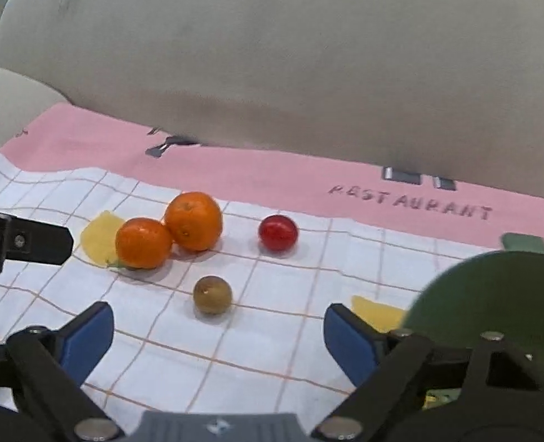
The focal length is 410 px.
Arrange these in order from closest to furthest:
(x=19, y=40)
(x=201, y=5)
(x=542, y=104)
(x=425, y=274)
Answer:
(x=425, y=274) < (x=542, y=104) < (x=201, y=5) < (x=19, y=40)

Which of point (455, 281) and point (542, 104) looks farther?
point (542, 104)

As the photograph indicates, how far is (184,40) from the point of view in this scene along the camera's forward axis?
474mm

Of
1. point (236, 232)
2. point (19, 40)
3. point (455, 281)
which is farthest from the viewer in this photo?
point (19, 40)

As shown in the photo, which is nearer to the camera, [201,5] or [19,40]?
[201,5]

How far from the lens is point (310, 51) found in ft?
1.447

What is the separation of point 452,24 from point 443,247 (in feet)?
0.817

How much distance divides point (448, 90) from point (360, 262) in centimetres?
23.3

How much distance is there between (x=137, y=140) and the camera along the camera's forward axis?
479mm

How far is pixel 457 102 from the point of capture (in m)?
0.414

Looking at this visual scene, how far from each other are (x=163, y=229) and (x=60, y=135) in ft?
0.962

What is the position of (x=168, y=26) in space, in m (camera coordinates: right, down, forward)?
(-0.126, -0.247, 0.475)

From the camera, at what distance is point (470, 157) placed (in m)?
0.427

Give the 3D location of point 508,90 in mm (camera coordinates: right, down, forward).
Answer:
(269, -141, 394)

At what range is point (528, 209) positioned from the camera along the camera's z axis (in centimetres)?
38.5

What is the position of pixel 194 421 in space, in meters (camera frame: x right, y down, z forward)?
(-0.011, 0.030, 0.056)

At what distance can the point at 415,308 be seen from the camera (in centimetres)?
18.9

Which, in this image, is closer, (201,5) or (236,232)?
(236,232)

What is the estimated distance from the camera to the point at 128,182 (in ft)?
1.325

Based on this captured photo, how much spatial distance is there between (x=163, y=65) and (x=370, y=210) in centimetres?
31.5

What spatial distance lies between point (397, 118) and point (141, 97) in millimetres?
326

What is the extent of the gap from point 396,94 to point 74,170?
1.201 feet

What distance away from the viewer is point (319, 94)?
453 mm
